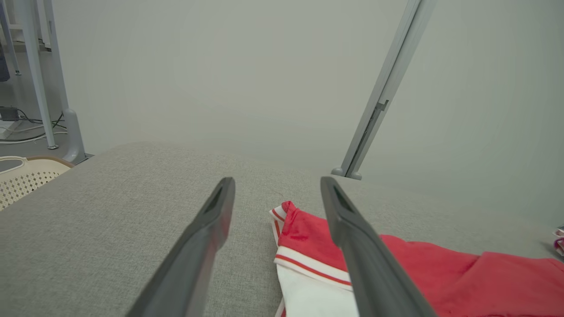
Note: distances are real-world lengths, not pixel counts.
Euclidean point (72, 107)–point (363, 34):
95.6 cm
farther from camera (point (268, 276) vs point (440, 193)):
point (440, 193)
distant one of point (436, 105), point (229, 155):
point (436, 105)
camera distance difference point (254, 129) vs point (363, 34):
13.6 cm
